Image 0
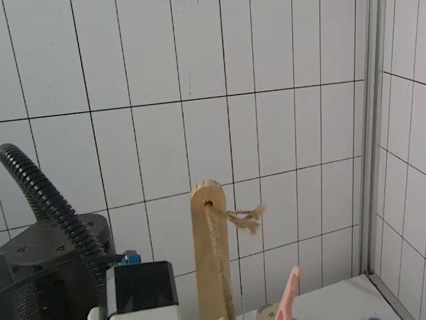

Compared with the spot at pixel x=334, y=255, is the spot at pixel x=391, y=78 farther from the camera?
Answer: No.
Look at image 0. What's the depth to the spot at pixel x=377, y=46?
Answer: 74.2 cm or so.
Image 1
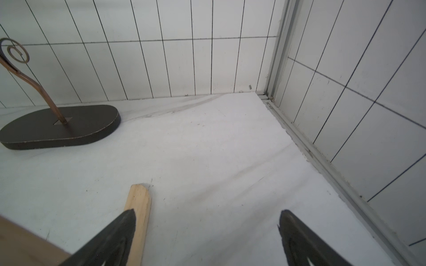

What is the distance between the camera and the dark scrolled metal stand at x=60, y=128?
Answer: About 29.8 cm.
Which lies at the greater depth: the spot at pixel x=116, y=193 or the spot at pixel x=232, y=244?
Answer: That's the spot at pixel x=116, y=193.
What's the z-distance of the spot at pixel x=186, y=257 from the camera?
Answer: Close to 16.1 cm.
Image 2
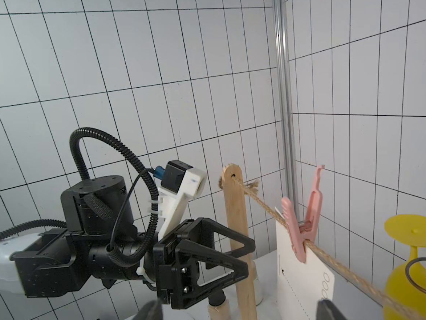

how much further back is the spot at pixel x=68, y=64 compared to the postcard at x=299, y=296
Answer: 39.7 cm behind.
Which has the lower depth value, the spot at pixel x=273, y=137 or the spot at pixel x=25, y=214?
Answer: The spot at pixel x=25, y=214 is the nearer one.
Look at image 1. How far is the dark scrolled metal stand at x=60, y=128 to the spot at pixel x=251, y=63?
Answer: About 47.7 cm, straight-line.
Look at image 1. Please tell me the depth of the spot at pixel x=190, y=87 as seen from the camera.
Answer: That's 45.0 cm.
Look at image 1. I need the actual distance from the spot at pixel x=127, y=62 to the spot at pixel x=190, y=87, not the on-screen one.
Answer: Straight line: 18.1 cm.
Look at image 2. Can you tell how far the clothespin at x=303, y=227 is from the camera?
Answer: That's 19.5 cm.
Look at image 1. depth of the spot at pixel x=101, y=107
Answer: It's about 36.0 cm away.
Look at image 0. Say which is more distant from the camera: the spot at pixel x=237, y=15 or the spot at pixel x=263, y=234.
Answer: Probably the spot at pixel x=263, y=234.
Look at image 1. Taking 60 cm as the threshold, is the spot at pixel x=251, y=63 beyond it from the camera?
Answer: No.
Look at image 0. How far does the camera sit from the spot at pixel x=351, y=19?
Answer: 73.4 cm.
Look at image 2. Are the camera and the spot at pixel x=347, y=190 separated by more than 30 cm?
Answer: Yes.
